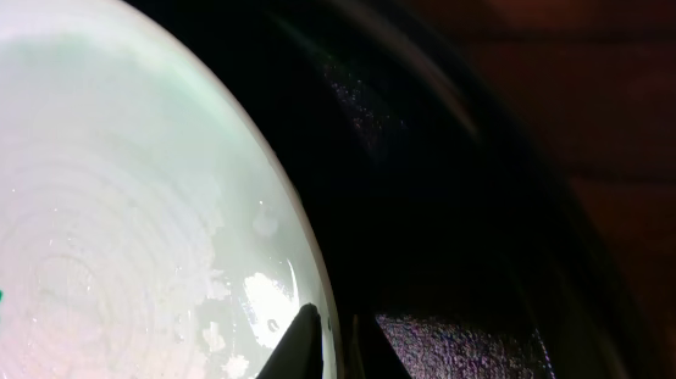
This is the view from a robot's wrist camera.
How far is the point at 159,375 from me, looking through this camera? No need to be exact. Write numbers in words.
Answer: Five inches.
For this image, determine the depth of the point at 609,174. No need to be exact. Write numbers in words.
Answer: Four inches.
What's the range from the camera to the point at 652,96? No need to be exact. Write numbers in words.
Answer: Three inches.
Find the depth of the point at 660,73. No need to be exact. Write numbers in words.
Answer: Three inches.
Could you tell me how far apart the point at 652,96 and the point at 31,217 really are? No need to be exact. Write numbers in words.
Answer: Seven inches.
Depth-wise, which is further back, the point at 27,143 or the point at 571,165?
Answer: The point at 27,143.
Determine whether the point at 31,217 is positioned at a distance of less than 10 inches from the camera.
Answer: Yes.
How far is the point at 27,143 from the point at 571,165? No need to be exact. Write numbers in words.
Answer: Six inches.
